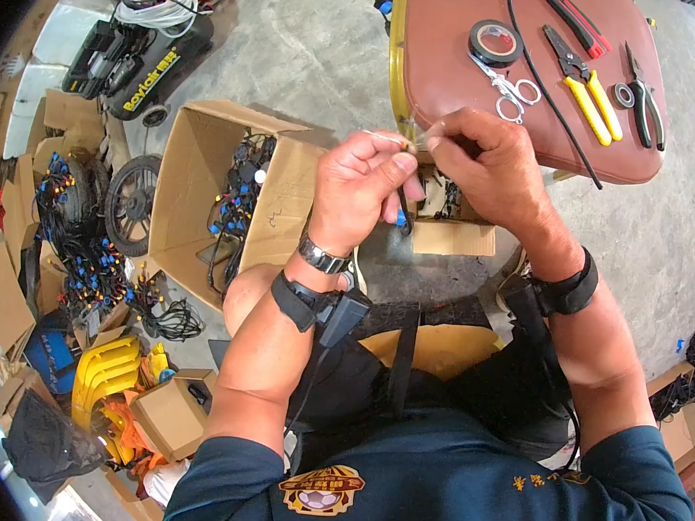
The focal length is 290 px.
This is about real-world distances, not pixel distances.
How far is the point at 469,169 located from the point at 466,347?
37.7 cm

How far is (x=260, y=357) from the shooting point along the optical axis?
0.956ft

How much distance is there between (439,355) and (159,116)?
48.36 inches

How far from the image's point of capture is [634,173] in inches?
8.24

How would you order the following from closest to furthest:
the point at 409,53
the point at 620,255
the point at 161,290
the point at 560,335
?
the point at 560,335
the point at 409,53
the point at 620,255
the point at 161,290

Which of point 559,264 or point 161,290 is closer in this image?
point 559,264

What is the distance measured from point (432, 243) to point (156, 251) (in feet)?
2.356

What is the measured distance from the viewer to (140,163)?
2.733 ft

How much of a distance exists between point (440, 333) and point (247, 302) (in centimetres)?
35.4

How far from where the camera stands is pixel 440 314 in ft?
2.359

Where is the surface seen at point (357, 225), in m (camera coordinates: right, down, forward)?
(0.008, -0.030, 0.248)

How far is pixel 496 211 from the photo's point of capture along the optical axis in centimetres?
21.2

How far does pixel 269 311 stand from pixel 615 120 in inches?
17.77

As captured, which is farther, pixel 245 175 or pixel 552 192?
pixel 245 175

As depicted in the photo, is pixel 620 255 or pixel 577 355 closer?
pixel 577 355

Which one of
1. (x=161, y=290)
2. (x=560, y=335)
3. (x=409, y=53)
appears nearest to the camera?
(x=560, y=335)

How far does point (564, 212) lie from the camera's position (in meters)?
0.616

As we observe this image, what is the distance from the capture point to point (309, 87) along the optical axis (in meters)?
0.724

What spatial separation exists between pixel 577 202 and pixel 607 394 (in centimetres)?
63.3

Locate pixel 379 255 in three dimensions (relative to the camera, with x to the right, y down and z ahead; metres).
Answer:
(0.087, -0.013, 0.784)

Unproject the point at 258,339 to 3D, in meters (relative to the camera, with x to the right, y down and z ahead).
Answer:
(-0.096, 0.082, 0.289)

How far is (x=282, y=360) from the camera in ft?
0.982

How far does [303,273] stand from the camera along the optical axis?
0.913 ft
